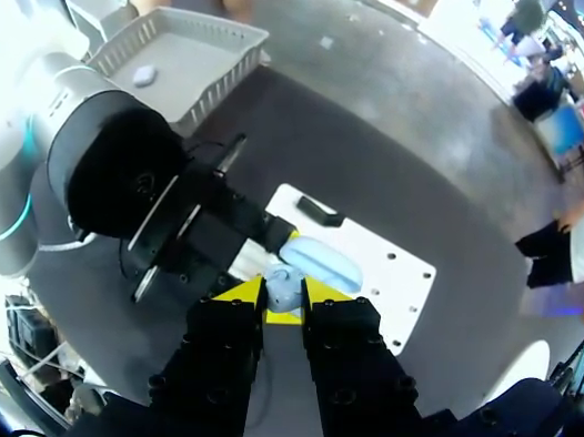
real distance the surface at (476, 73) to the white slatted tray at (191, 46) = 267 cm.
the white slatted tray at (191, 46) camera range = 37 cm.
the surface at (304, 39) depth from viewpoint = 130 cm.
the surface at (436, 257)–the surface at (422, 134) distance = 119 cm.
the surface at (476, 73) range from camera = 151 cm.
